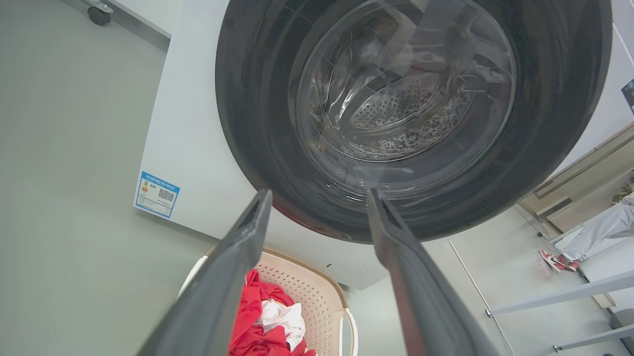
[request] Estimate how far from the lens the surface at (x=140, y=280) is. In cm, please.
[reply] By my estimate, the surface at (x=140, y=280) is 45.2 cm from the camera.
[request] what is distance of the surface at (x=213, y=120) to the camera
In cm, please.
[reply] From the viewpoint of this photo, the surface at (x=213, y=120) is 36.7 cm away.
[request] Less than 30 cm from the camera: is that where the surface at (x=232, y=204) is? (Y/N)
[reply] N
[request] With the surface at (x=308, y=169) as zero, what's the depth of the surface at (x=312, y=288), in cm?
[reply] The surface at (x=312, y=288) is farther from the camera than the surface at (x=308, y=169) by 11.1 cm.
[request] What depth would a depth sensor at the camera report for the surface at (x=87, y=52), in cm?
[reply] The z-distance from the camera to the surface at (x=87, y=52) is 71.4 cm.
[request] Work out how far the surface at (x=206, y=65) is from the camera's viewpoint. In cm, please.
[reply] The estimated depth of the surface at (x=206, y=65) from the camera is 31.7 cm.
